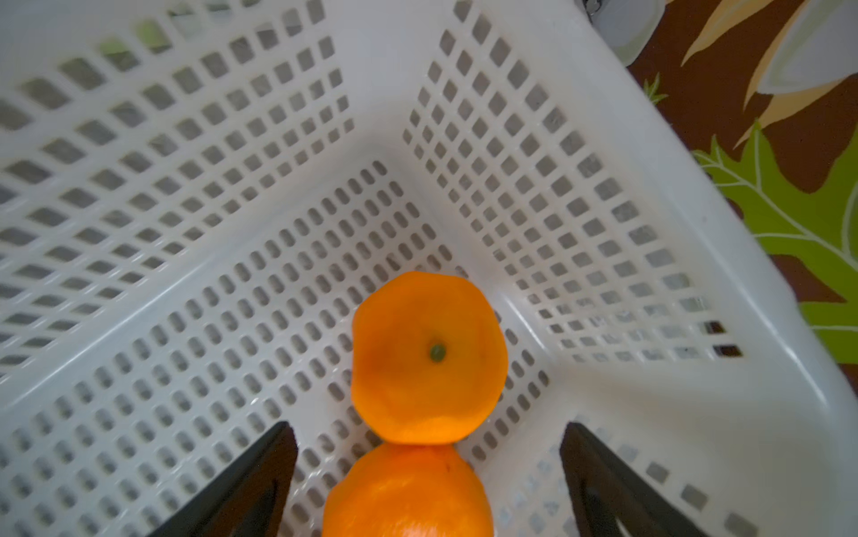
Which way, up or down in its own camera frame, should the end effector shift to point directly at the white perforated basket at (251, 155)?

up

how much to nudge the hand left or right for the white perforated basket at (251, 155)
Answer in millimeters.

82 mm left

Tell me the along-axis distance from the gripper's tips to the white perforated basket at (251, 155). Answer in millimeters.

about 82 mm

